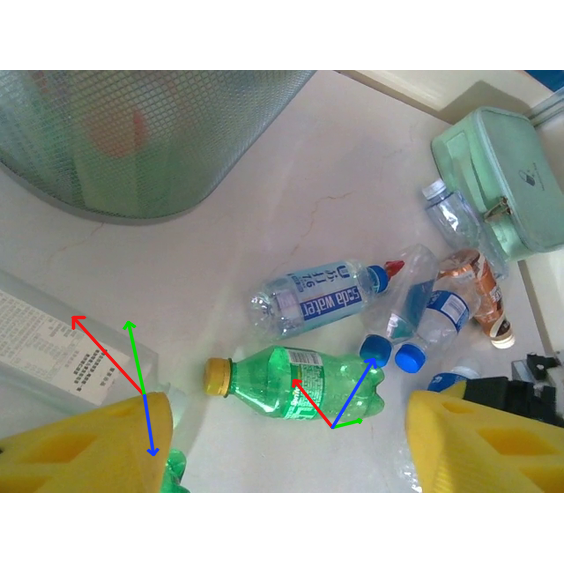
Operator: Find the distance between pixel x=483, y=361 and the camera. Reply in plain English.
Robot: Roughly 50.9cm from the viewpoint.
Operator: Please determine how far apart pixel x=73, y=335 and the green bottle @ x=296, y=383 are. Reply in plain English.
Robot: Looks like 16.1cm.
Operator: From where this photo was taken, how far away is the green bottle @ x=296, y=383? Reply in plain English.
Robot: About 27.6cm from the camera.
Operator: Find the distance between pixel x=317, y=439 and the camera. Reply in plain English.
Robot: Estimated at 33.5cm.
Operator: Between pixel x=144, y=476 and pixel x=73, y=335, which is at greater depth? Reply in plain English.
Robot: pixel x=73, y=335
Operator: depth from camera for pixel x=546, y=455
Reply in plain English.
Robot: Close to 6.2cm.
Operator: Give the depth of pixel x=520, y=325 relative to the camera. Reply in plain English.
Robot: Pixel x=520, y=325 sits about 59.8cm away.
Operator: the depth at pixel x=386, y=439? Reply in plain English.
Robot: Pixel x=386, y=439 sits about 37.8cm away.
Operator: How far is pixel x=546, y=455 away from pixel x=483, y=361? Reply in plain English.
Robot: Around 52.0cm, point to point.
